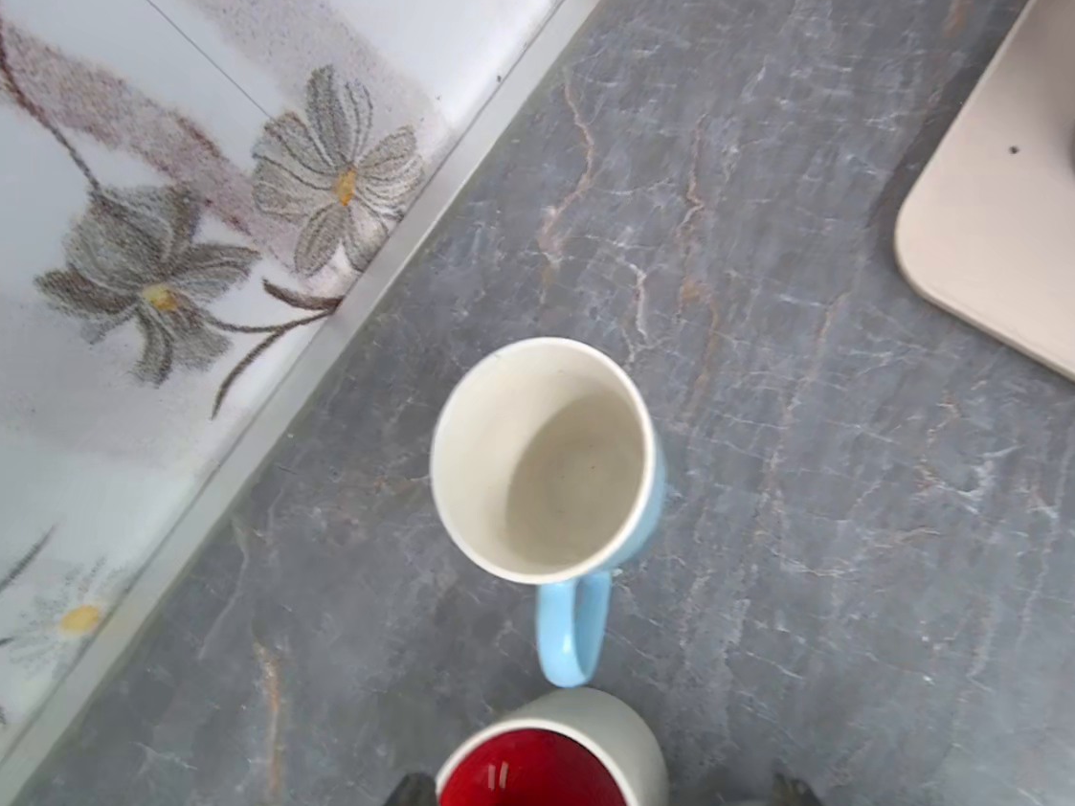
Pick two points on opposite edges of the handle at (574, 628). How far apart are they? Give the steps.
Physical span ≈ 3.6 cm
Endpoints: (574, 579), (574, 685)
Span in the image = 685 - 579 = 106 px
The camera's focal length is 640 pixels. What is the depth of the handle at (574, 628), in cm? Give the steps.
Distance from the camera = focal length · physical span / span in the image = 640 · 3.6 / 106 = 21.7 cm
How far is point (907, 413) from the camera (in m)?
0.307
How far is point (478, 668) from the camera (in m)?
0.326
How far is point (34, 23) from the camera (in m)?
0.233
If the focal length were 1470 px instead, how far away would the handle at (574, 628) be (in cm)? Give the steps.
Distance from the camera = focal length · physical span / span in the image = 1470 · 3.6 / 106 = 49.9 cm
